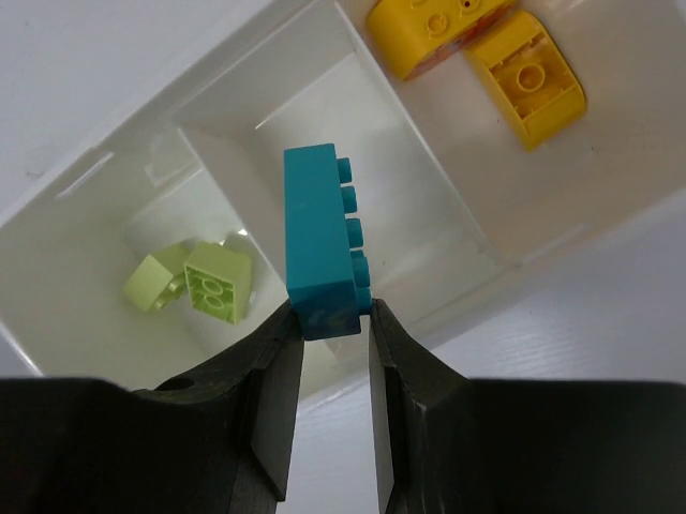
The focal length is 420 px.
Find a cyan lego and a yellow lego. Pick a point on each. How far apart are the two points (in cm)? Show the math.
Cyan lego: at (327, 275), depth ≈ 11.7 cm
Yellow lego: at (527, 77), depth ≈ 20.2 cm
Gap in the image plane ≈ 13.0 cm
Depth gap = 20.2 - 11.7 = 8.5 cm
Total distance = √(gap in the image plane² + depth gap²) = √(13.0² + 8.5²) = 15.5 cm
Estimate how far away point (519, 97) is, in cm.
20.4
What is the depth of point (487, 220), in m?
0.238
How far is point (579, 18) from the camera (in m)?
0.176
